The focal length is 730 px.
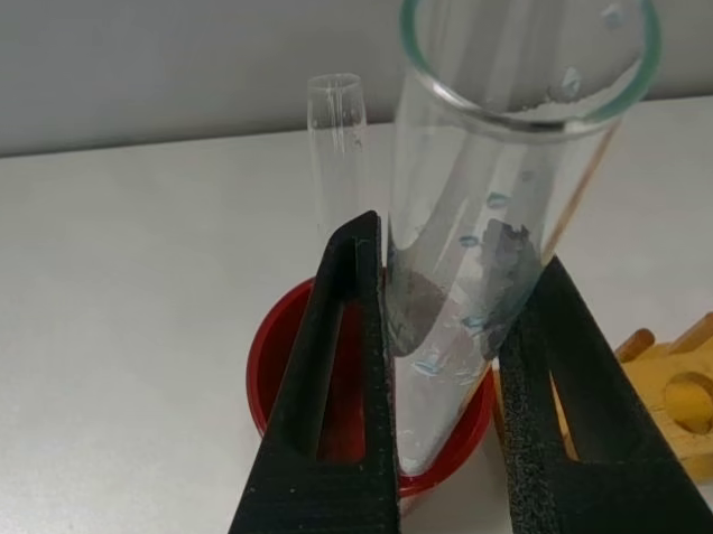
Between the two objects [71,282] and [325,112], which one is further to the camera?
[325,112]

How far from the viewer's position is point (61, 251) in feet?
1.174

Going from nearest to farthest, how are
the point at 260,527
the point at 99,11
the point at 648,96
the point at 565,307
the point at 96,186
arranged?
the point at 260,527 → the point at 565,307 → the point at 99,11 → the point at 96,186 → the point at 648,96

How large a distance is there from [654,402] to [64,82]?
0.968 feet

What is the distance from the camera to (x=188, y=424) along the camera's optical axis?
12.58 inches

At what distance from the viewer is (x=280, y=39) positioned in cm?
34.8

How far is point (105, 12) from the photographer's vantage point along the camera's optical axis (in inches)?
12.48

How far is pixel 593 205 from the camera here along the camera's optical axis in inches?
15.39

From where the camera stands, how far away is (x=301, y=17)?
33.7 cm

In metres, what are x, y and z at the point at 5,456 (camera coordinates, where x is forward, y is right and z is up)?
(0.309, -0.149, -0.080)

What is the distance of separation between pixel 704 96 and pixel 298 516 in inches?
17.52

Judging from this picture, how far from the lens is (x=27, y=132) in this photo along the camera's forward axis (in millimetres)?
372

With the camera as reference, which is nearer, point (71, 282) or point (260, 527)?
point (260, 527)

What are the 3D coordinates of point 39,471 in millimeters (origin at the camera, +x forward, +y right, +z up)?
(306, -133, -86)

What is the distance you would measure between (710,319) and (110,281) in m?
0.267

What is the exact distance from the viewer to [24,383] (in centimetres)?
32.4

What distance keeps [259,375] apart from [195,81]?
0.602 ft

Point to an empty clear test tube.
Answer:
[492,202]
